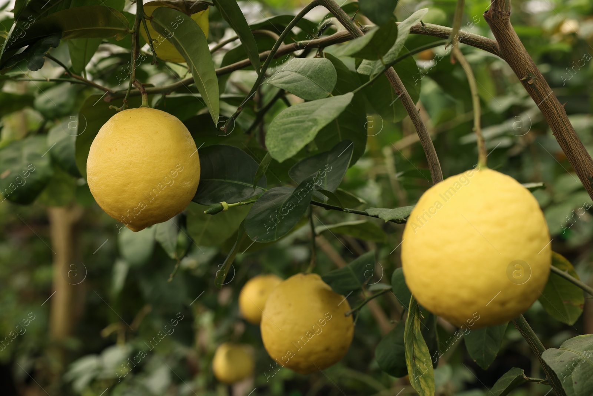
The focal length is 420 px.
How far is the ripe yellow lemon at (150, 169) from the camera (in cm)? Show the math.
Endpoints: (139, 107), (138, 231)
Real span ~ 11.0 cm
Apparent span = sqrt((139 - 138)**2 + (231 - 107)**2) = 124 px
Depth = focal length * real span / apparent span = 420 * 11.0 / 124 = 37.3 cm
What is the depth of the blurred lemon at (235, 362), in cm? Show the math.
Endpoints: (212, 362), (254, 362)
Real span ~ 11.8 cm
Apparent span = 254 - 212 = 42 px
Depth = focal length * real span / apparent span = 420 * 11.8 / 42 = 118.0 cm
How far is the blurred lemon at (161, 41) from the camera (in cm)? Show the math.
Endpoints: (140, 31), (208, 31)
Real span ~ 7.7 cm
Apparent span = 208 - 140 = 68 px
Depth = focal length * real span / apparent span = 420 * 7.7 / 68 = 47.6 cm
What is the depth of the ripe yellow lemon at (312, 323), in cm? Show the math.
Endpoints: (306, 274), (306, 373)
Real span ~ 11.6 cm
Apparent span = 373 - 274 = 99 px
Depth = focal length * real span / apparent span = 420 * 11.6 / 99 = 49.2 cm
